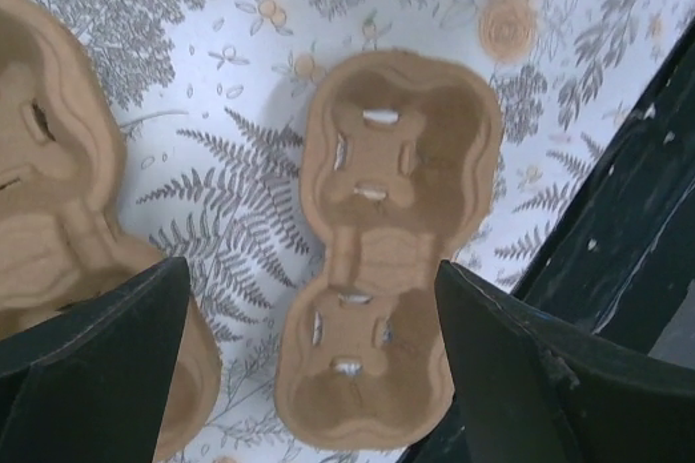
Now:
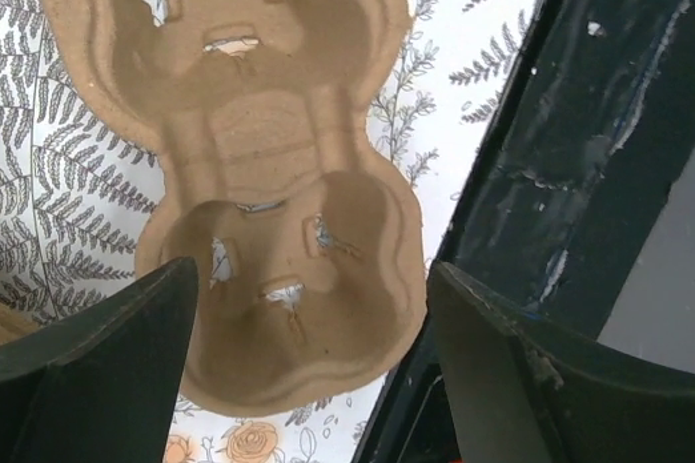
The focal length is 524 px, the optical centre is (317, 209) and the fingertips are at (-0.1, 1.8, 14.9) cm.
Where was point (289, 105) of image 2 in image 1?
[408, 240]
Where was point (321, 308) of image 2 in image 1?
[373, 385]
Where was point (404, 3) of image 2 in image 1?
[488, 201]
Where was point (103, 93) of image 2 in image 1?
[312, 202]
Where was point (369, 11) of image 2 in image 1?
[467, 200]
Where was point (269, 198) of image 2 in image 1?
[376, 293]
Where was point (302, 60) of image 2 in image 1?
[413, 215]
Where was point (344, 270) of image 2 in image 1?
[394, 363]
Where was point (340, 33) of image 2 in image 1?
[442, 206]
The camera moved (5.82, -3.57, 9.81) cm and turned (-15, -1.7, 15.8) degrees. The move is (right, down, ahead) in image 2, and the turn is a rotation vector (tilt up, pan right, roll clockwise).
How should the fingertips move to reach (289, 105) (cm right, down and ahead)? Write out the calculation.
Match in image 1: (408, 240)
Lens distortion: small
With the camera's turn undone = (408, 240) rotated by (15, 1.7, -15.8) degrees = (412, 73)
Disparity in x = 412 - 289 = 123 px
Pixels from centre = 412 - 317 = 95 px
Depth = (focal length · move right - pixels from centre · move ahead) / disparity = (524 · 5.82 - 95 · 9.81) / 123 = (3049.68 - 931.95) / 123 = 2117.73 / 123 = 17.2 cm
Right of the camera = (x - centre x) · depth / focal length = (289 - 317) · 17.2 / 524 = -0.9 cm
Down from the camera = (y - centre y) · depth / focal length = (105 - 209) · 17.2 / 524 = -3.4 cm
From the fingertips = (right, down, depth) - fingertips = (-0.9, -3.4, 17.2) - (-0.1, 1.8, 14.9) = (-0.8, -5.2, 2.3) cm
Between the fingers? no
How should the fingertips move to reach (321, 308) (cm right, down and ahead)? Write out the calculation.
Match in image 1: (373, 385)
Lens distortion: small
With the camera's turn undone = (373, 385) rotated by (15, 1.7, -15.8) degrees = (411, 221)
Disparity in x = 411 - 321 = 90 px
Pixels from centre = 411 - 317 = 94 px
Depth = (focal length · move right - pixels from centre · move ahead) / disparity = (524 · 5.82 - 94 · 9.81) / 90 = (3049.68 - 922.14) / 90 = 2127.54 / 90 = 23.6 cm
Right of the camera = (x - centre x) · depth / focal length = (321 - 317) · 23.6 / 524 = 0.2 cm
Down from the camera = (y - centre y) · depth / focal length = (308 - 209) · 23.6 / 524 = 4.5 cm
From the fingertips = (right, down, depth) - fingertips = (0.2, 4.5, 23.6) - (-0.1, 1.8, 14.9) = (0.3, 2.7, 8.7) cm
Between the fingers? no
